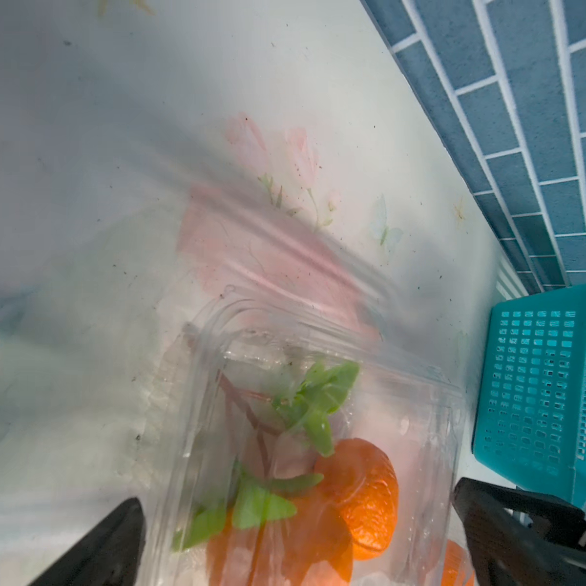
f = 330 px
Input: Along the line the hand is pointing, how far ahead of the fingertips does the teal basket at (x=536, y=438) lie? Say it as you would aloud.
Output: Twenty centimetres.
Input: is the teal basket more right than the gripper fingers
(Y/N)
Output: Y.
